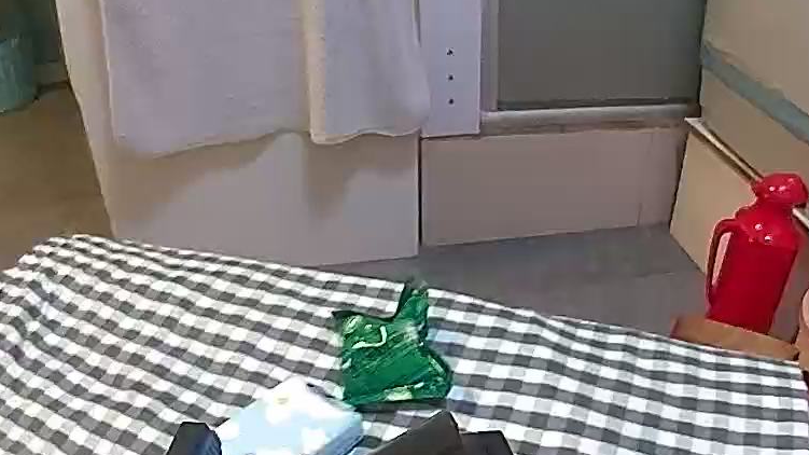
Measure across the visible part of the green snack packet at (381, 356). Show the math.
Real size ≈ 5.3 cm
Edge pixels: (341, 367), (431, 343)
Size in pixels = sqrt((431 - 341)^2 + (367 - 343)^2) = 93 px
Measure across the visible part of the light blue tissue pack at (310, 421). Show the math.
Real size ≈ 7.3 cm
Edge pixels: (221, 423), (362, 421)
Size in pixels = sqrt((362 - 221)^2 + (423 - 421)^2) = 141 px
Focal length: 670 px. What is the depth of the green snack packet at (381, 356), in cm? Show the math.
Distance from the camera = focal length * real size / size in pixels = 670 * 5.3 / 93 = 38.2 cm
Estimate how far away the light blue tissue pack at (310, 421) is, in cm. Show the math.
Distance from the camera = focal length * real size / size in pixels = 670 * 7.3 / 141 = 34.7 cm
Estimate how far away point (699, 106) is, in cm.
123.2
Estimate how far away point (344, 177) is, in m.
1.256
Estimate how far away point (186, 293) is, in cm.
45.3
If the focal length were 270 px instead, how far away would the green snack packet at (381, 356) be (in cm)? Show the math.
Distance from the camera = focal length * real size / size in pixels = 270 * 5.3 / 93 = 15.4 cm
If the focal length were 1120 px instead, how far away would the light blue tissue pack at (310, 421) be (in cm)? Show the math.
Distance from the camera = focal length * real size / size in pixels = 1120 * 7.3 / 141 = 58.0 cm
